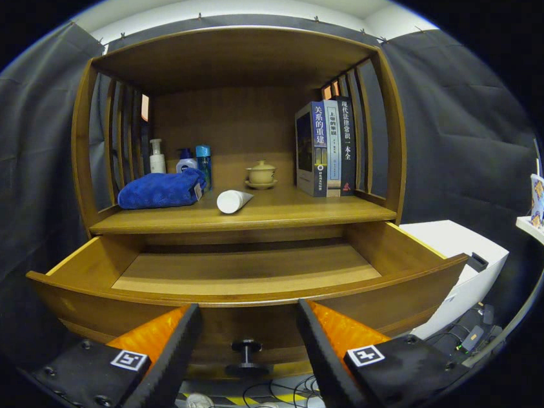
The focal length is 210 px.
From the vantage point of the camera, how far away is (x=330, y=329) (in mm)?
98

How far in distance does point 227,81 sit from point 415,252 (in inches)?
26.37

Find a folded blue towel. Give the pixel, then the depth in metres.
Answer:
(159, 190), 0.378 metres

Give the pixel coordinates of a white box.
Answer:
(446, 235)

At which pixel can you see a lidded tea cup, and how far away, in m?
(261, 174), 0.563 m

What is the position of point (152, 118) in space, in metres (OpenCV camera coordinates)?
(-0.368, -0.328, 0.547)

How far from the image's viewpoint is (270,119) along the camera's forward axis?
62.2 cm

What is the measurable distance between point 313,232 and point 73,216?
1176mm

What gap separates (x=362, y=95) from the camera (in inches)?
15.22

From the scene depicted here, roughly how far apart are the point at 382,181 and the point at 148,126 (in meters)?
0.997

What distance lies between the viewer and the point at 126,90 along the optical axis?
36.1 cm

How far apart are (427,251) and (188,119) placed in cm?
70.6

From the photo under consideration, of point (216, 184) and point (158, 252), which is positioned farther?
point (216, 184)

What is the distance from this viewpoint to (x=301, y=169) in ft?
1.878

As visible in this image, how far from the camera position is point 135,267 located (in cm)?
36.3

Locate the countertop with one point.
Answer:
(294, 215)

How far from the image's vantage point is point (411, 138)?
1.021m

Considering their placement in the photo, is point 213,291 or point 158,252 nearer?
point 213,291

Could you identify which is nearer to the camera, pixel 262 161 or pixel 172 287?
pixel 172 287

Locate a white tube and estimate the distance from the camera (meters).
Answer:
(233, 201), 0.333 meters

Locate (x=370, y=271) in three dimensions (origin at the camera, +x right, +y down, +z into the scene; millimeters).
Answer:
(197, 145, 365)

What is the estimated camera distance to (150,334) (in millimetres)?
81
